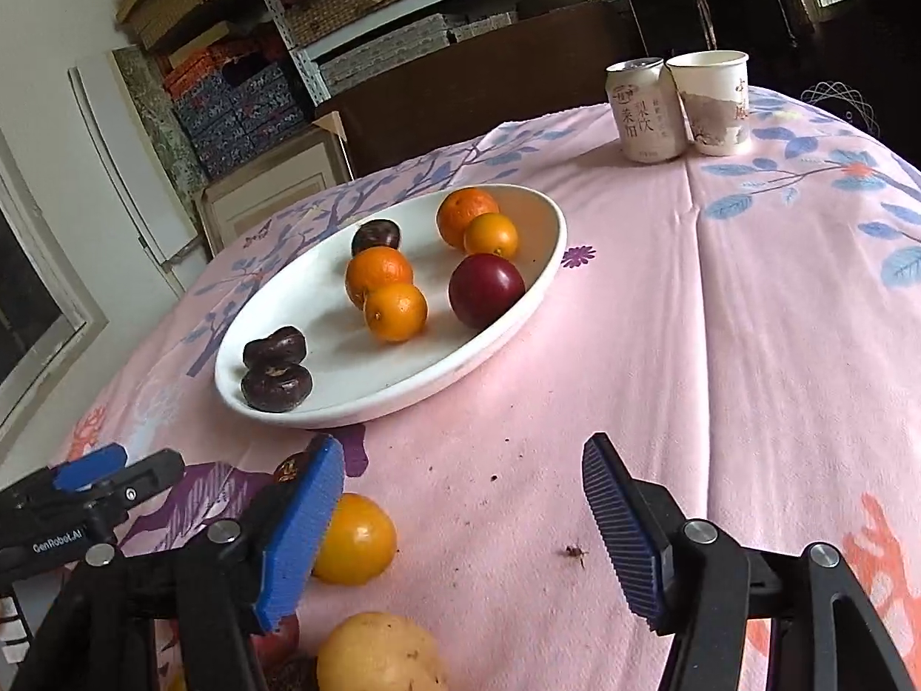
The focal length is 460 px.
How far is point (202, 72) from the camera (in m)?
1.23
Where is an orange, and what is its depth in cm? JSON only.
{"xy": [377, 266], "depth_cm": 28.2}
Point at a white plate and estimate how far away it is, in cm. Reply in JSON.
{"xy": [365, 377], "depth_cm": 25.9}
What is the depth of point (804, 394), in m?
0.14
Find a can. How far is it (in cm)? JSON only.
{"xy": [640, 86], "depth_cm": 32.2}
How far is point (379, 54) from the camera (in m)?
1.11
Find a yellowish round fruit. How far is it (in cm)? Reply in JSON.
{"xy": [357, 551], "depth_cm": 14.7}
